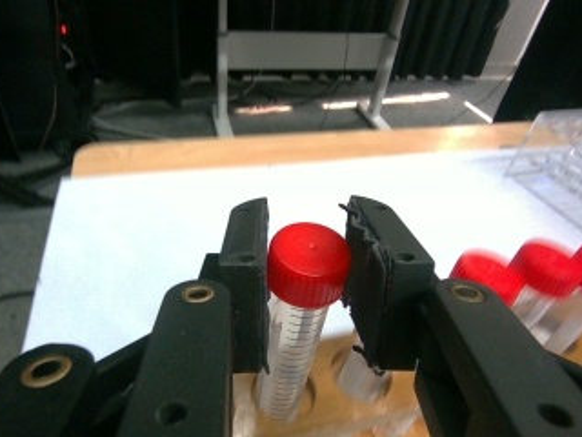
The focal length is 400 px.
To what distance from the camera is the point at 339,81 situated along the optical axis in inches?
90.79

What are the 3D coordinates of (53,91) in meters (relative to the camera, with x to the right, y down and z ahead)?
(-0.740, -0.394, 1.190)

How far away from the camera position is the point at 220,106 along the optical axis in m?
1.692

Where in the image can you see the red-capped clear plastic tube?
[297,319]

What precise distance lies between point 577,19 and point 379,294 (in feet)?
5.249

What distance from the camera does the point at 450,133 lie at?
566 mm

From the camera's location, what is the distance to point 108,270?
0.279 meters

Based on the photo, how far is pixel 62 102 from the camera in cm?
124.3

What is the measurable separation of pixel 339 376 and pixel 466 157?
1.311 feet

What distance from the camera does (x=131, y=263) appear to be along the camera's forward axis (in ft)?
0.940

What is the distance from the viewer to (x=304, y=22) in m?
1.969

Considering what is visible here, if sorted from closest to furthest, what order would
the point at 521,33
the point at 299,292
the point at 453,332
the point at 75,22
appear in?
the point at 453,332 → the point at 299,292 → the point at 75,22 → the point at 521,33

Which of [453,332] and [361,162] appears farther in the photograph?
[361,162]

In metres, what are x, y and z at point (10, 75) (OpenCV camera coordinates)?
(-0.830, -0.422, 1.118)

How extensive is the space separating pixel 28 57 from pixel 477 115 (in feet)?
6.649

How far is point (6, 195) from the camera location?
115.3 cm

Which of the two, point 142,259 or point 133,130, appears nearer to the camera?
point 142,259

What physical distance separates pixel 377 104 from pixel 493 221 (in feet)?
5.257
